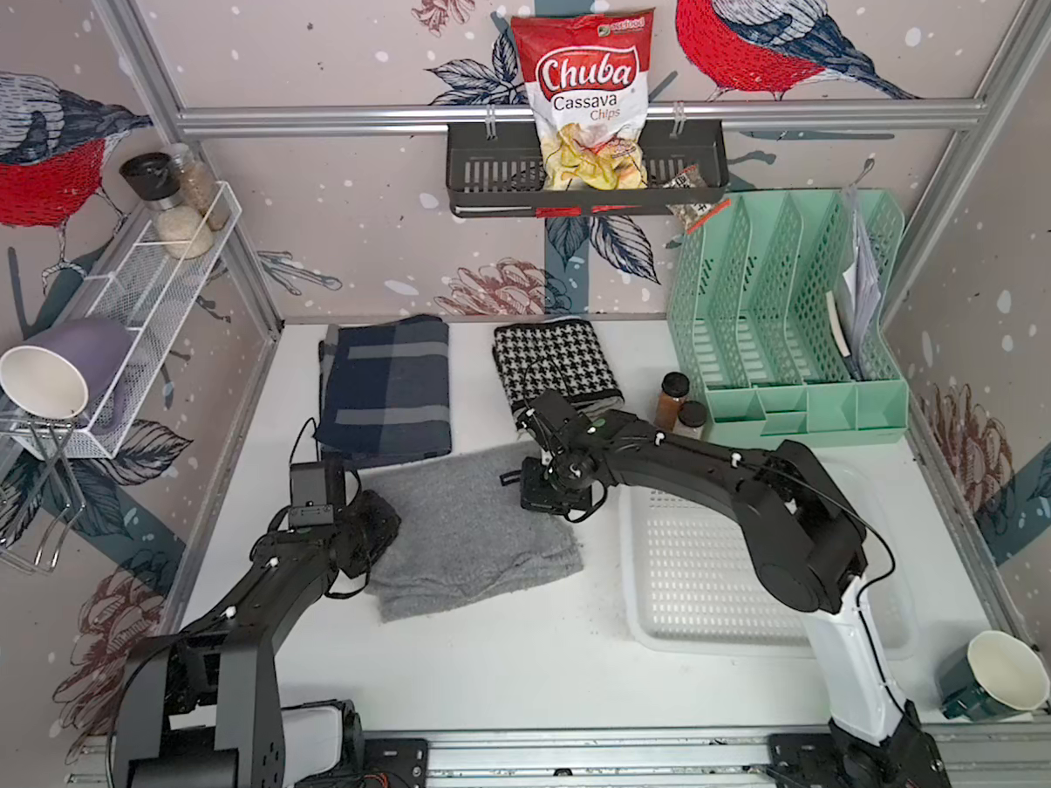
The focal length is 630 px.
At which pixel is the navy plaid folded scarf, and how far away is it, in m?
(390, 378), 1.118 m
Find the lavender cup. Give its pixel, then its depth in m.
(84, 359), 0.620 m
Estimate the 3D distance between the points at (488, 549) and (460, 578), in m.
0.06
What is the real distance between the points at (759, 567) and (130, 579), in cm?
82.3
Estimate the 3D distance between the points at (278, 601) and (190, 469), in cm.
58.9
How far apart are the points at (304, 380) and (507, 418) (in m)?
0.38
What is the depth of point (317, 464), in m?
0.72
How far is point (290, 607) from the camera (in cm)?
55.9
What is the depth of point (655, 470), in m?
0.65
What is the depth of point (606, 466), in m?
0.71
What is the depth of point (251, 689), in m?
0.43
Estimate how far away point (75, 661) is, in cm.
76.8
